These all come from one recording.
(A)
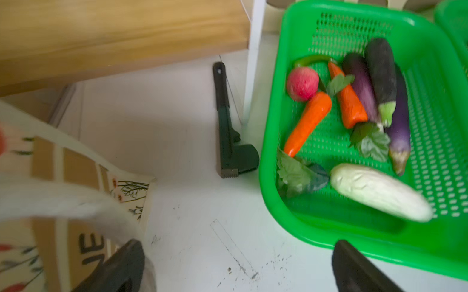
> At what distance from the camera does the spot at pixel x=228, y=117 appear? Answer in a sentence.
Its depth is about 0.338 m.
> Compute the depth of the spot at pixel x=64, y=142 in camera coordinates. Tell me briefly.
Estimated at 0.190 m.
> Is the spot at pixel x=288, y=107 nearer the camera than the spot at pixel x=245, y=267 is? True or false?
false
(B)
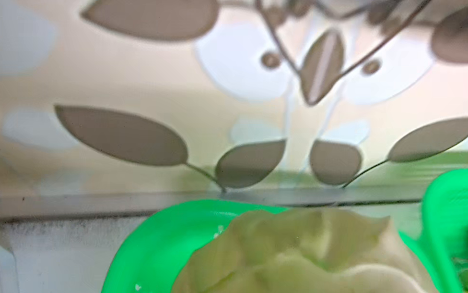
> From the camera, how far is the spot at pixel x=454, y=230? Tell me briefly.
Roughly 0.346 m from the viewpoint.
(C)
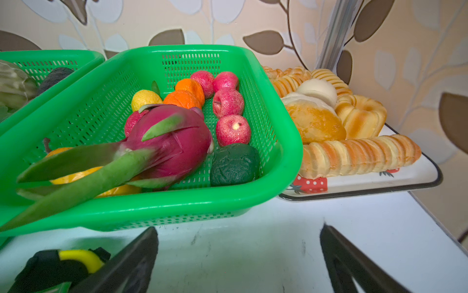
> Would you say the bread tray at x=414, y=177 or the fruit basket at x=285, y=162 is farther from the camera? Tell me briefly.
The bread tray.
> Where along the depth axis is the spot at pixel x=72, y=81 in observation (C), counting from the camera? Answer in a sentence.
The depth is 0.233 m.
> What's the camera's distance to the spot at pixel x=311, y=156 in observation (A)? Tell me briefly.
About 0.322 m.
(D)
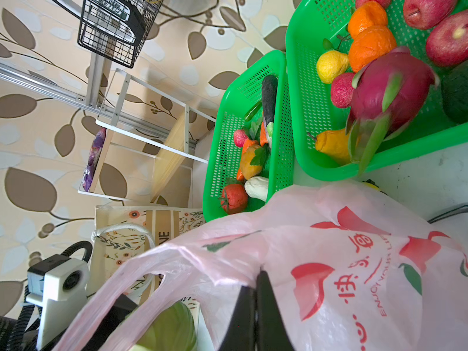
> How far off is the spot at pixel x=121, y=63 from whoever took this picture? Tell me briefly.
0.423 m, roughly.
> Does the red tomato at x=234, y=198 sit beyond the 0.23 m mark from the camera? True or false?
true
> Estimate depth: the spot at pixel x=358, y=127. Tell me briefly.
Somewhere near 0.226 m.
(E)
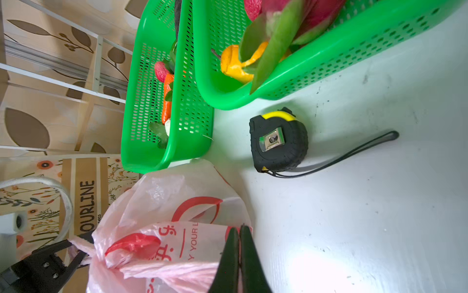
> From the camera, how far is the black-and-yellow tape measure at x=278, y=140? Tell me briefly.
Approximately 0.183 m.
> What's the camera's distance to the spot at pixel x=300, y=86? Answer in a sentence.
The spot at pixel x=300, y=86 sits about 0.199 m away.
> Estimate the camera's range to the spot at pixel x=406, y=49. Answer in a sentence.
I'd estimate 0.148 m.
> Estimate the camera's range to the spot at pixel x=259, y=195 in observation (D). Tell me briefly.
Maybe 0.427 m.
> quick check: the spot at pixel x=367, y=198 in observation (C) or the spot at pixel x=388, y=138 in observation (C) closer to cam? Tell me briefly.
The spot at pixel x=367, y=198 in observation (C).
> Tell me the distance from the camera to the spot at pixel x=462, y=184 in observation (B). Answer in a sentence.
It's about 0.295 m away.
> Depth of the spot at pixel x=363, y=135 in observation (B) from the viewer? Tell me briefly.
0.338 m or so.
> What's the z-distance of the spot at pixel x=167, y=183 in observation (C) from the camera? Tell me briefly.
Roughly 0.159 m.
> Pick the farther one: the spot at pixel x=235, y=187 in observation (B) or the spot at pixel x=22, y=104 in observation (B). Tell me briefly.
The spot at pixel x=235, y=187 in observation (B), I'd say.
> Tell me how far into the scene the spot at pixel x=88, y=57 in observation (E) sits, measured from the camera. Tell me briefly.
0.632 m, roughly.
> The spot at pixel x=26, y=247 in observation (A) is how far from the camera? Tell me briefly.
0.140 m from the camera.
